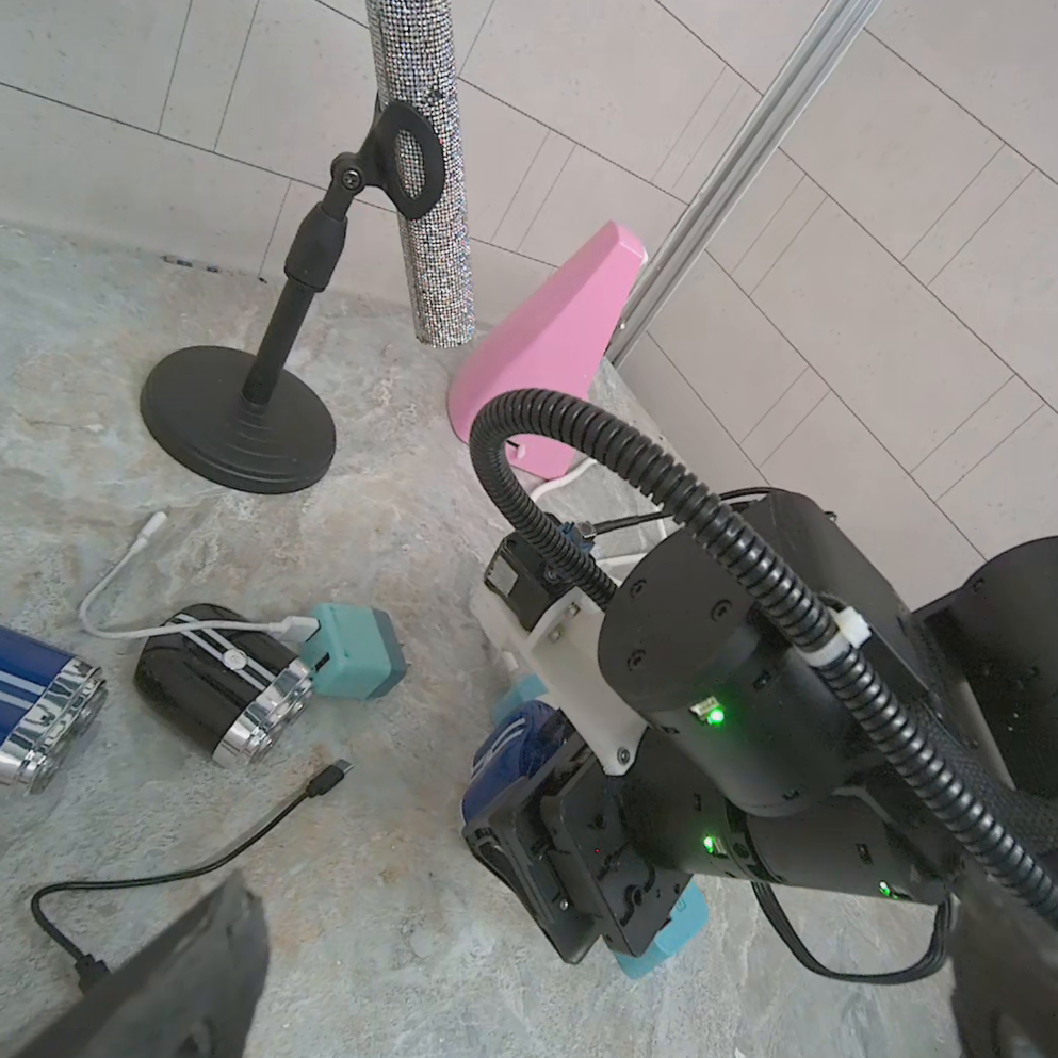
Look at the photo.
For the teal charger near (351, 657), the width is 53 mm.
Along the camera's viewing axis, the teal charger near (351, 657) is 364 mm out.
